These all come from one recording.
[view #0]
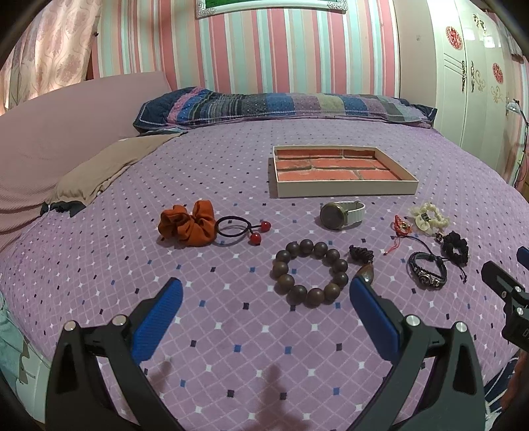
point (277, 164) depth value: 534 millimeters.
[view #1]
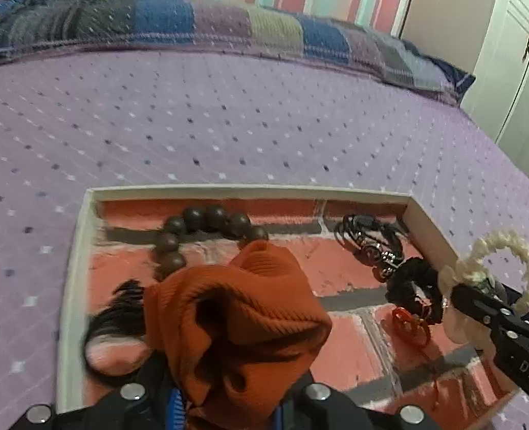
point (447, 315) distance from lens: 194 millimeters.
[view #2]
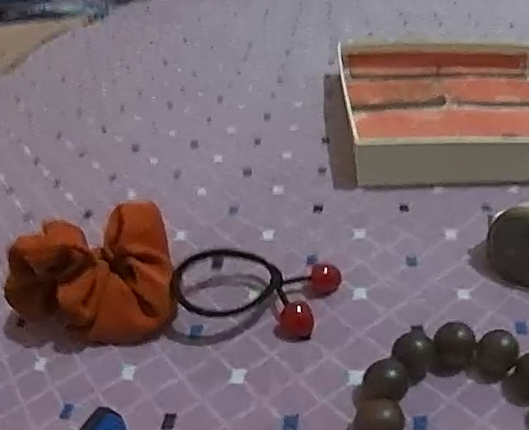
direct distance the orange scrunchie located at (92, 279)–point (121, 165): 190 millimeters.
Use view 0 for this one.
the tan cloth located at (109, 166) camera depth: 631 millimeters.
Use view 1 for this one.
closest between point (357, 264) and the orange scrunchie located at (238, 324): The orange scrunchie located at (238, 324).
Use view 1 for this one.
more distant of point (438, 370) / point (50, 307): Point (438, 370).
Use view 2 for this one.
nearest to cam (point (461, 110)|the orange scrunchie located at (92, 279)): The orange scrunchie located at (92, 279).
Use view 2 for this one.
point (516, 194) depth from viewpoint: 307 millimeters.
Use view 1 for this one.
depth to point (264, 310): 76 millimeters.
